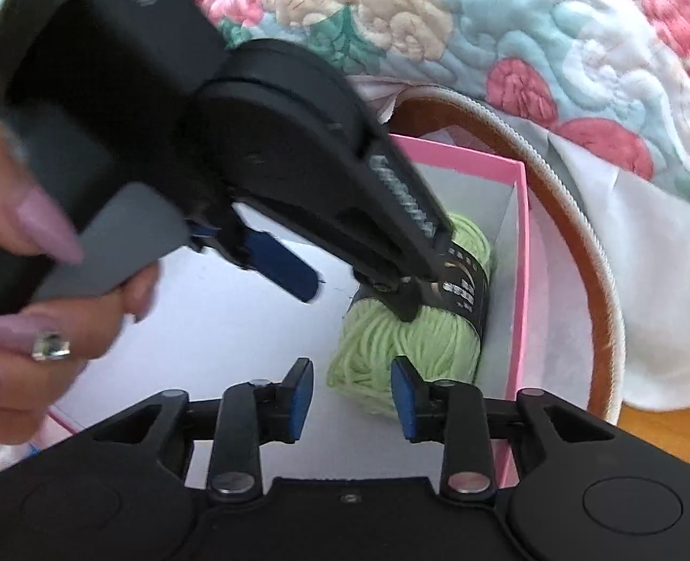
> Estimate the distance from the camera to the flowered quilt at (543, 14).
approx. 14.4 cm
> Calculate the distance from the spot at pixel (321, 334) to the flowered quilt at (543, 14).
approx. 23.5 cm
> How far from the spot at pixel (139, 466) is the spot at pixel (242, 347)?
approx. 21.4 cm
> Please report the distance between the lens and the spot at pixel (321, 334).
approx. 26.9 cm
